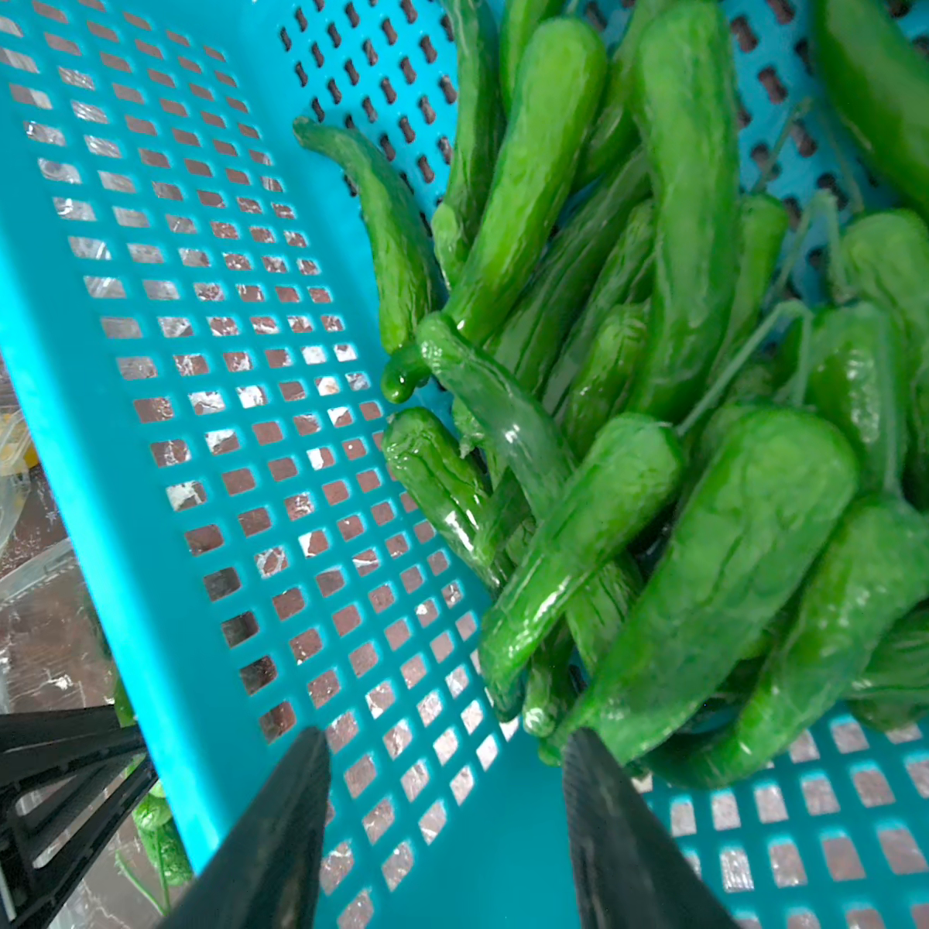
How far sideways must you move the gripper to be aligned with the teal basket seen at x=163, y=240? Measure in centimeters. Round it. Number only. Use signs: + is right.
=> -8
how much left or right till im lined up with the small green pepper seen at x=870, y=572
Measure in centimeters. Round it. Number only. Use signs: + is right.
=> 8
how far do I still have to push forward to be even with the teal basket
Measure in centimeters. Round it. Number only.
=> 9
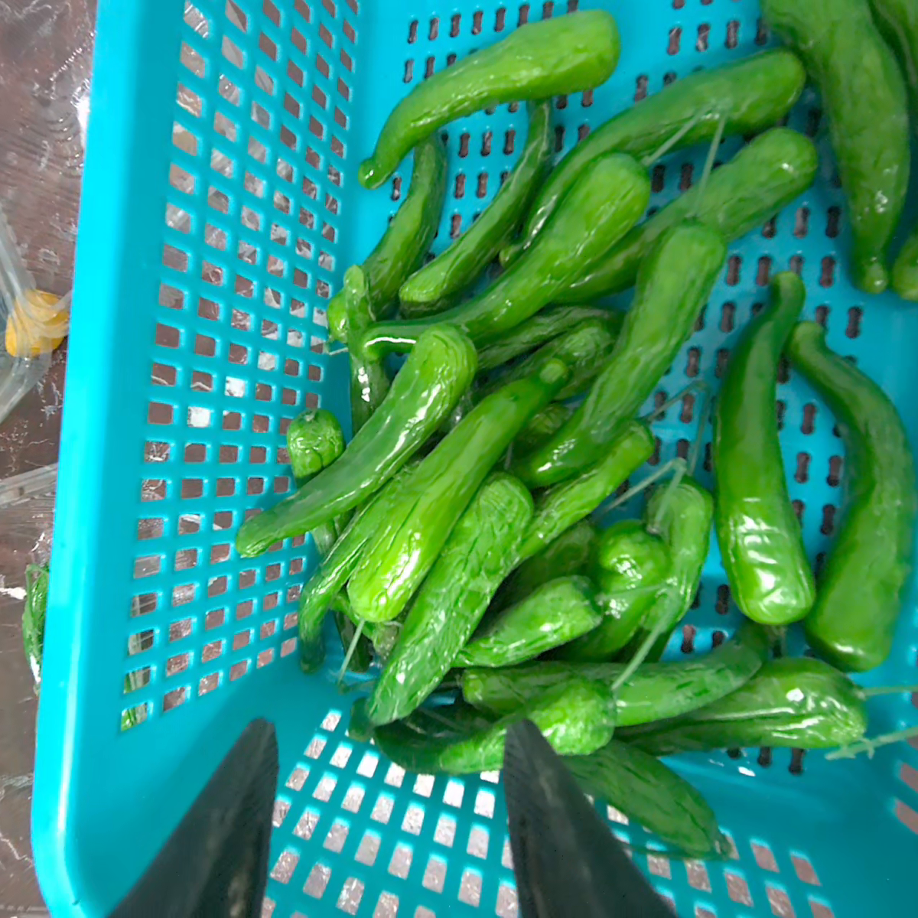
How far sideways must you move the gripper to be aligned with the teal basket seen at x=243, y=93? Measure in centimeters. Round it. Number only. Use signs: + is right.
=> -5
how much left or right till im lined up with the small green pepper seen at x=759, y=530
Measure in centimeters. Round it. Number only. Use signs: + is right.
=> 12
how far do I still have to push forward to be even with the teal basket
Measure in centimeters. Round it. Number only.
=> 16
